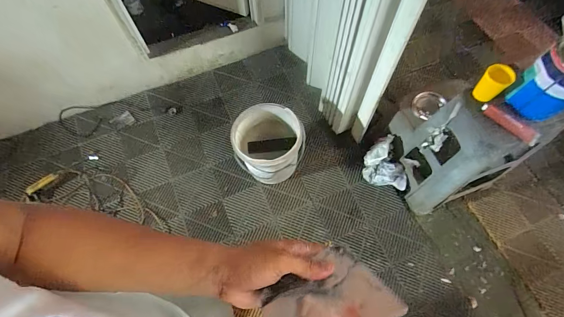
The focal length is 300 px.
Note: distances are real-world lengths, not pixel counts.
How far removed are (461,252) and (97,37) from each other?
1.922 meters

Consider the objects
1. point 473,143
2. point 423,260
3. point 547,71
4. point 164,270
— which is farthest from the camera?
point 423,260

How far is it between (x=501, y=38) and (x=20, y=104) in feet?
8.583

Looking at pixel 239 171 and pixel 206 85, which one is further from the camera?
pixel 206 85

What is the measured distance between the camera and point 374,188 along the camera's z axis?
1456 millimetres

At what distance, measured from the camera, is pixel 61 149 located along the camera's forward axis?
1.550 meters

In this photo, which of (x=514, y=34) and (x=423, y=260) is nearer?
(x=423, y=260)

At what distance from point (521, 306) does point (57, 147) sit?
2316mm

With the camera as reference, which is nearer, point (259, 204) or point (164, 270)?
point (164, 270)

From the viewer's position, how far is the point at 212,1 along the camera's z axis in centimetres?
173.3

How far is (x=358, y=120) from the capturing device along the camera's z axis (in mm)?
1452

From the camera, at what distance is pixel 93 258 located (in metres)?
0.320

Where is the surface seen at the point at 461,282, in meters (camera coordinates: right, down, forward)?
(0.802, 0.553, 1.331)

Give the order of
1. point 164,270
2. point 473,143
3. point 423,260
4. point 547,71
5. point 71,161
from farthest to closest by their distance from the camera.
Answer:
point 71,161, point 423,260, point 473,143, point 547,71, point 164,270

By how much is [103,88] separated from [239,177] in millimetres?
842

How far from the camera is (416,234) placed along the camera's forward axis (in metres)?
1.415

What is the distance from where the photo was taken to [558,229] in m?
1.415

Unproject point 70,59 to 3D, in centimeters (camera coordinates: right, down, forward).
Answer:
(-98.4, -46.1, 138.8)

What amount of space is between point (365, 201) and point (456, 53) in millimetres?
1216

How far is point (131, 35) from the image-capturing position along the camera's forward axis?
4.593ft

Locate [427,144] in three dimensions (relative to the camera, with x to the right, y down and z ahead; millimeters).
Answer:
(589, -55, 1206)

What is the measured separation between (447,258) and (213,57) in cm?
160.2

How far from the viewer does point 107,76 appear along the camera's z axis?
4.935 ft
